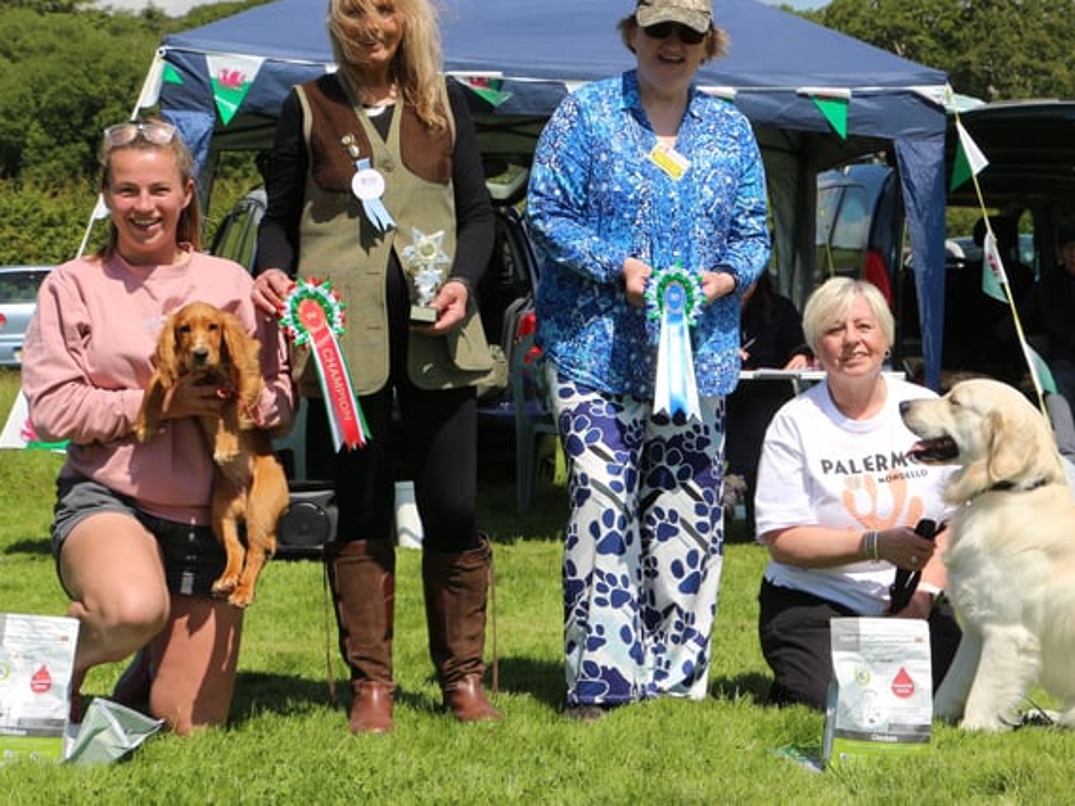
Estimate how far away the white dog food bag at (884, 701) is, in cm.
320.7
